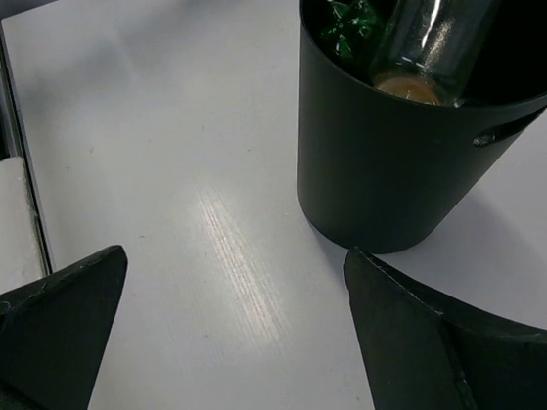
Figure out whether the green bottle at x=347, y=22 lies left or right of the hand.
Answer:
My answer: right.
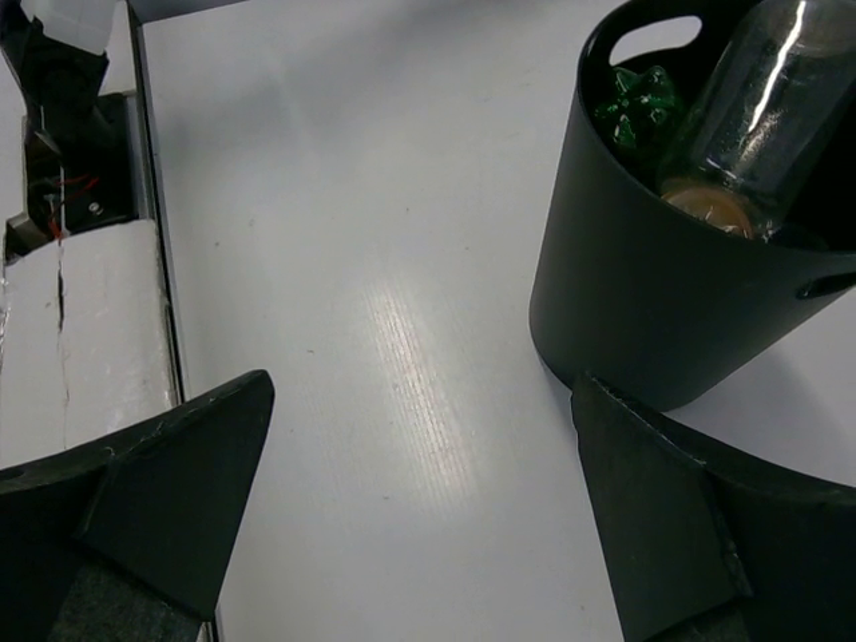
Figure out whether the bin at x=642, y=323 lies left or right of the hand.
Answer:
My answer: right.
